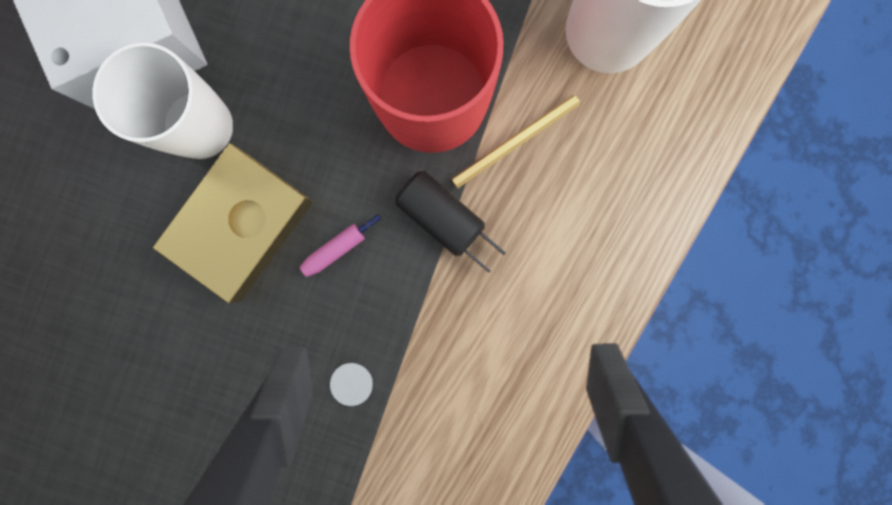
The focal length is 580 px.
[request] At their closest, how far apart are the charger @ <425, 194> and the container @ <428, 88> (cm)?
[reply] 1.2 centimeters
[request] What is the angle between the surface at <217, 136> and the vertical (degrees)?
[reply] 6 deg
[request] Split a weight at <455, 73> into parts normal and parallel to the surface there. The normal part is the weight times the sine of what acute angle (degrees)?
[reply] 90 deg
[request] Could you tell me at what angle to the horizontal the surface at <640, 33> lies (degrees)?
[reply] 89 deg
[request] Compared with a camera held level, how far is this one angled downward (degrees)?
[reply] 88 deg
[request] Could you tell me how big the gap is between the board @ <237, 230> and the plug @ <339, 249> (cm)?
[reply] 1.7 centimeters
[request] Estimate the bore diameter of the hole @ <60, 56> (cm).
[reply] 0.9 centimeters
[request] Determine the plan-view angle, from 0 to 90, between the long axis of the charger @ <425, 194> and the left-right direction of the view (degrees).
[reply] 41 deg
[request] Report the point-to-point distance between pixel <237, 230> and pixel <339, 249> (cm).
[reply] 5.6 centimeters
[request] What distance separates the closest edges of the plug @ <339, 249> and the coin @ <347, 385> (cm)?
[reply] 5.3 centimeters
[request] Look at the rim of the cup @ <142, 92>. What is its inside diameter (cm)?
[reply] 4.3 centimeters
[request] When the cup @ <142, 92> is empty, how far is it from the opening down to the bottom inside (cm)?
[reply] 5.7 centimeters
